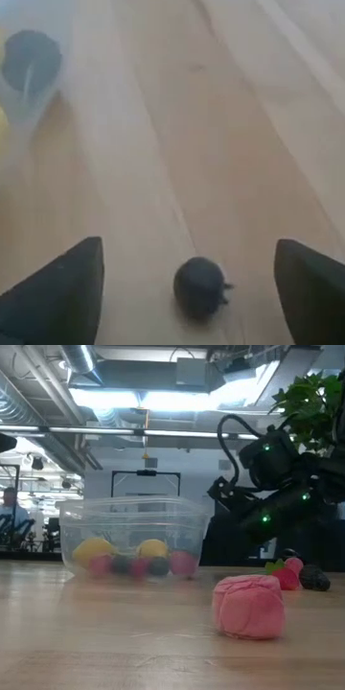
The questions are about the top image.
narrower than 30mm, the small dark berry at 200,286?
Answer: yes
